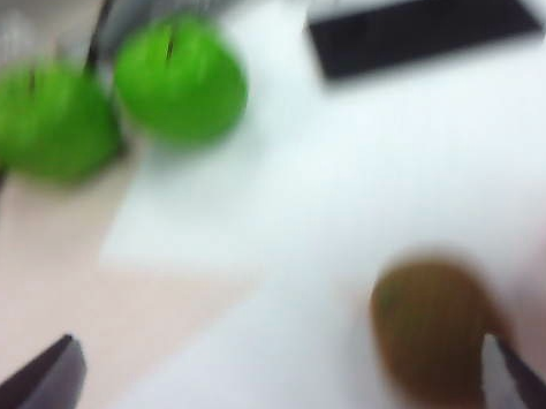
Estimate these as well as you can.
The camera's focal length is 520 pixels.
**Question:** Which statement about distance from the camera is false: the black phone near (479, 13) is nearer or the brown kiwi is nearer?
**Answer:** the black phone is nearer

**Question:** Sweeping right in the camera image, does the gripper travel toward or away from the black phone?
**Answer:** toward

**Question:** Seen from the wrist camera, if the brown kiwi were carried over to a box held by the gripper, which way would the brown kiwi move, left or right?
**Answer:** left

